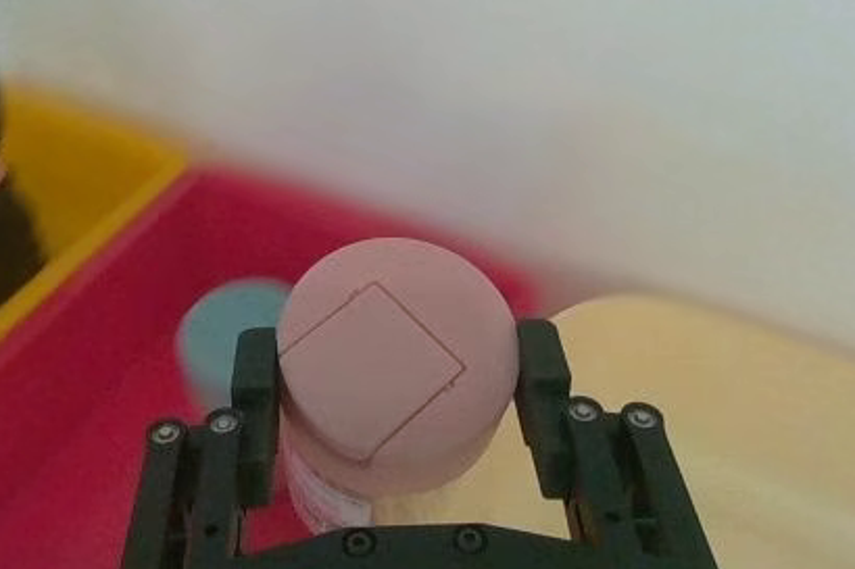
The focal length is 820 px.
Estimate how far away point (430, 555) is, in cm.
10.9
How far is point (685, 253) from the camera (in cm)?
34.7
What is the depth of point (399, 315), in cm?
16.9
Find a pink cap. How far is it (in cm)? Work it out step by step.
Position in the image: (384, 369)
Edges: (393, 237), (404, 493)
Span in the image = √((404 - 393)² + (493 - 237)²) = 256 px
Actual span ≈ 5.2 cm
Distance = focal length · actual span / span in the image = 820 · 5.2 / 256 = 16.7 cm
